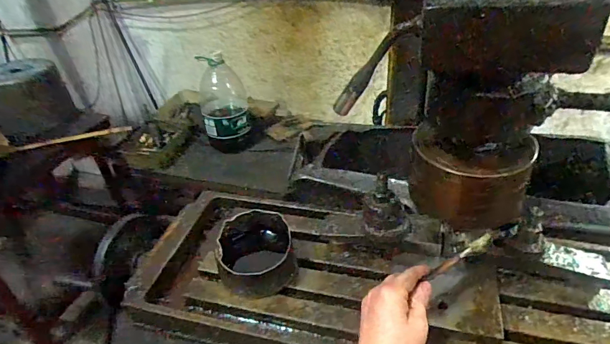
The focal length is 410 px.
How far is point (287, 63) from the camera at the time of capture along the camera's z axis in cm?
184.9

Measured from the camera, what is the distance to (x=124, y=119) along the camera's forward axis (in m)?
2.17

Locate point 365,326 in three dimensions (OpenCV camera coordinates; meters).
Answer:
(0.059, 0.152, 0.399)

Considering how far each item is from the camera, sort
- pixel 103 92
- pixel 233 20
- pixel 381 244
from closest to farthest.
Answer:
pixel 381 244 < pixel 233 20 < pixel 103 92

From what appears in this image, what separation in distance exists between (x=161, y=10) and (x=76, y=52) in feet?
1.47

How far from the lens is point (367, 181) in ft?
2.25

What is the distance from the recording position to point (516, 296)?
501 millimetres

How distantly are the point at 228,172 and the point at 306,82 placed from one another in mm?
606

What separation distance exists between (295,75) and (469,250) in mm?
1521

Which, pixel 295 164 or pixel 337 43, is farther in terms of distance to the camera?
pixel 337 43

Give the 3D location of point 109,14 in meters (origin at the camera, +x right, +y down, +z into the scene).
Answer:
(-0.952, -0.770, 1.984)

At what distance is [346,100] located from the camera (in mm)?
388

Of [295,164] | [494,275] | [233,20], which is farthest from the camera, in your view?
[233,20]

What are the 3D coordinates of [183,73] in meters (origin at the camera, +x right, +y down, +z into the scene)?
(-0.657, -0.535, 2.206)

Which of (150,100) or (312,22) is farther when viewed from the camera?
(150,100)

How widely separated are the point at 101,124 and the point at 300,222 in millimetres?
1224

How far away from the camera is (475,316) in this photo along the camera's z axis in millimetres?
477

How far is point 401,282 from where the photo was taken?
410mm

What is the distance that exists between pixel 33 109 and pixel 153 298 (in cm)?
99.9

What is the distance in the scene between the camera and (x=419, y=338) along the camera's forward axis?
38.6cm

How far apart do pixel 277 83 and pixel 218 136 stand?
21.03 inches

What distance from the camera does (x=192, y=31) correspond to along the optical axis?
1.99 meters
